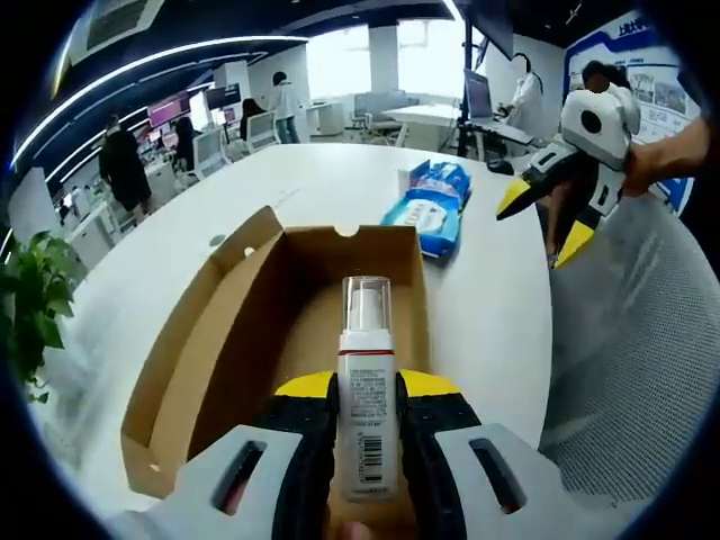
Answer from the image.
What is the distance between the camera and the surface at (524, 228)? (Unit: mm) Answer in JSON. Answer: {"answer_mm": 400}
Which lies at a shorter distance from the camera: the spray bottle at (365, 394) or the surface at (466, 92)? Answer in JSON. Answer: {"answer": "spray bottle at (365, 394)"}
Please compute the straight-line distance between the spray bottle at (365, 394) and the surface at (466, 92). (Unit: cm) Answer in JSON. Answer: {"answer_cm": 104.1}
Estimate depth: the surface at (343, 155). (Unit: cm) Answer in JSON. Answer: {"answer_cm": 76.0}
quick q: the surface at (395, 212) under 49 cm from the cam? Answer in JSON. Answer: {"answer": true}
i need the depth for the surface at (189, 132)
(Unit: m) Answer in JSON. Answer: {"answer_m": 1.615}
